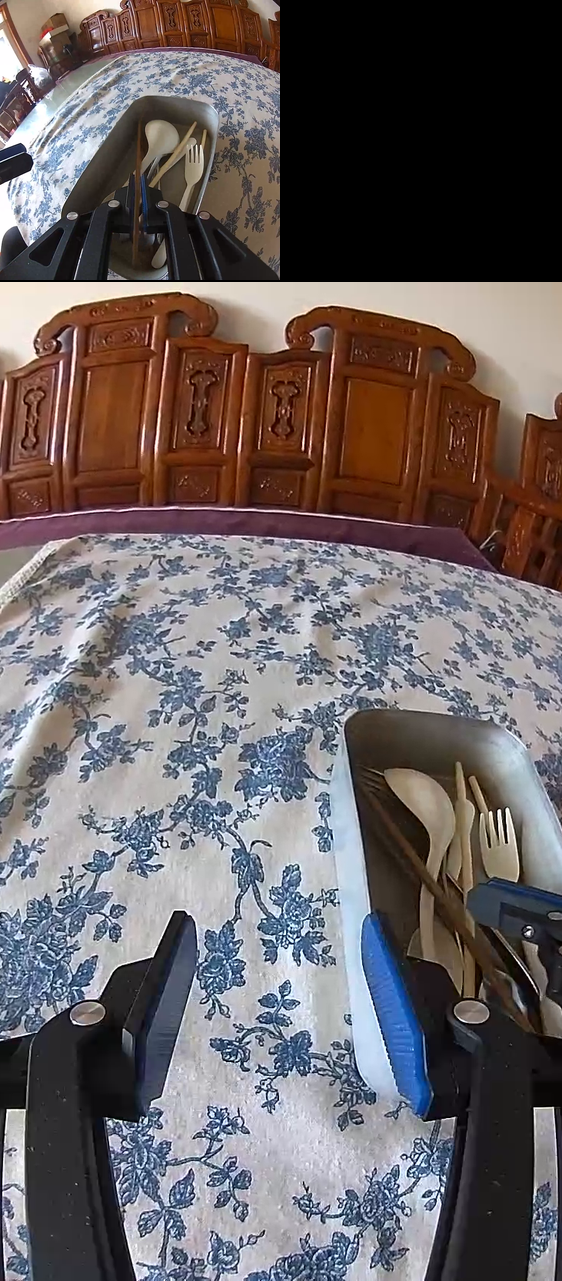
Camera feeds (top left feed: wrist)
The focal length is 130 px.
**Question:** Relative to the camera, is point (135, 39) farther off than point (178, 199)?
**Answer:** Yes.

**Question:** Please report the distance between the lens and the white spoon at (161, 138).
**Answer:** 163 millimetres.

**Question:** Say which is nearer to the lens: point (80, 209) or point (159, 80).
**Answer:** Point (80, 209).

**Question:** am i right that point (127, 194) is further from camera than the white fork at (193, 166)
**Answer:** No.

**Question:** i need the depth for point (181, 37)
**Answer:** 859 millimetres.

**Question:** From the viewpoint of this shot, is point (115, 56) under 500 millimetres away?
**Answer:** No.

